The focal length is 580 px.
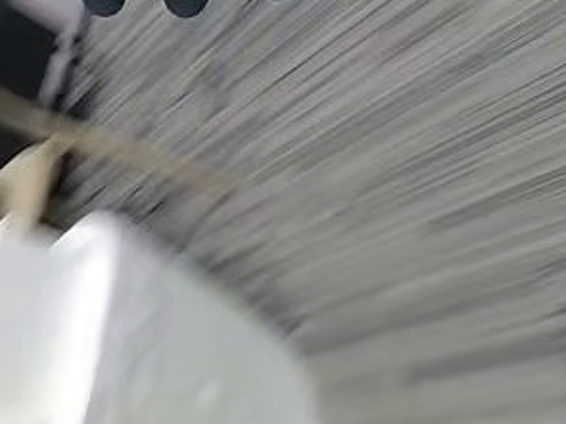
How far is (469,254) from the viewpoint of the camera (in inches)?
35.80

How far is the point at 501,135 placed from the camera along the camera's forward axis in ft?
2.996

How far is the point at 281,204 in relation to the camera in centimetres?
119.4

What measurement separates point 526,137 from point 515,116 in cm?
3.8

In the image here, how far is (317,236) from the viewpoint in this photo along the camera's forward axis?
1.107 m

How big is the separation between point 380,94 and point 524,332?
1.489ft

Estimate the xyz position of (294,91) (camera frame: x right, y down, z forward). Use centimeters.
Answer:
(2.4, -25.9, 124.6)

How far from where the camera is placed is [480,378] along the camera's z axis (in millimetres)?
867

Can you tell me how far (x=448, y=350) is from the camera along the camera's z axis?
902 millimetres

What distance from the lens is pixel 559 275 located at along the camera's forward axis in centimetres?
82.7

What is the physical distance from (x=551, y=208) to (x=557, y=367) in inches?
7.81

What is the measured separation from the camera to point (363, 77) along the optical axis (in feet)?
3.686

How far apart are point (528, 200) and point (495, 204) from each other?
1.68 inches

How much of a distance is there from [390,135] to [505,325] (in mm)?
353

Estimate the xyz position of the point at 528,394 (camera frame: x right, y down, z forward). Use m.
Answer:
(0.296, 0.222, 0.828)

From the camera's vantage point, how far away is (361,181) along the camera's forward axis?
1.070 meters

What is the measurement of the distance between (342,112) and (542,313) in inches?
19.16

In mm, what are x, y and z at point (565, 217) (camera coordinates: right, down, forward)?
(353, 2, 835)
